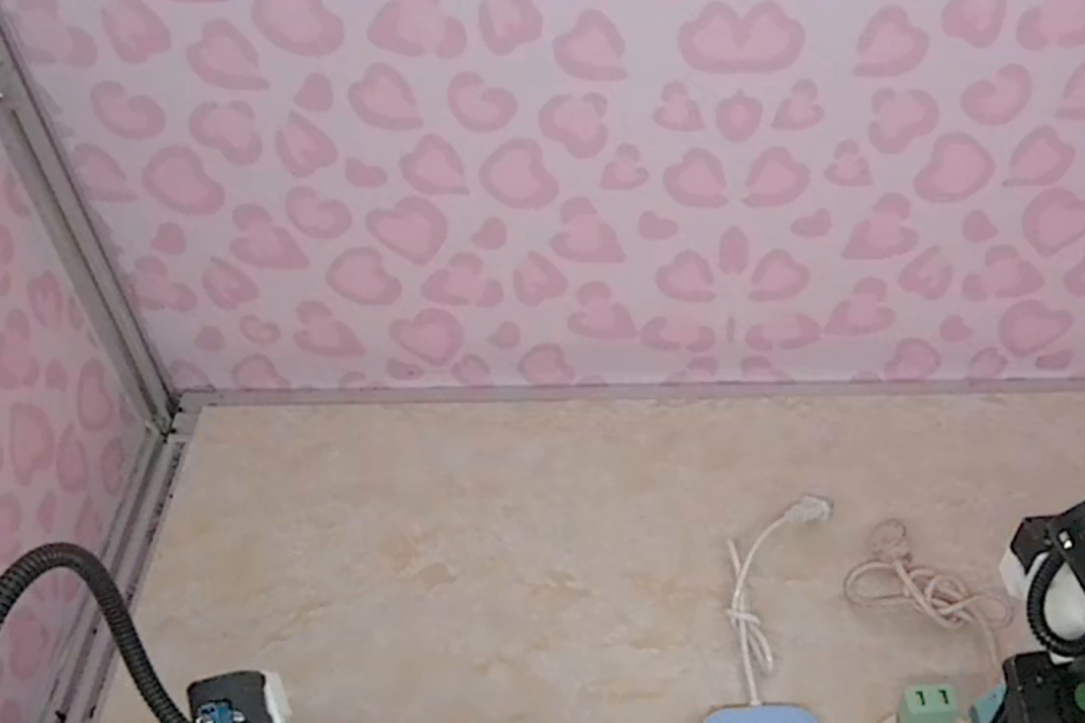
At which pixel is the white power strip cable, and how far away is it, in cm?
(813, 511), 111.2 cm
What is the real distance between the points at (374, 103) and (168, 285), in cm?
30.0
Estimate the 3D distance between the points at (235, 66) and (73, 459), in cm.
40.3
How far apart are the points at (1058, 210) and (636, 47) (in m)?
0.417
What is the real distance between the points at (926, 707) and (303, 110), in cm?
71.4
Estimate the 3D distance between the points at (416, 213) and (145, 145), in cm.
23.5
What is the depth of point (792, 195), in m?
1.094
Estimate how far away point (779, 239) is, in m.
1.132
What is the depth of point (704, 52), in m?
0.994
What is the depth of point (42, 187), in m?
1.040
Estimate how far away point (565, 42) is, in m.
0.986
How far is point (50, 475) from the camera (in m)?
1.090
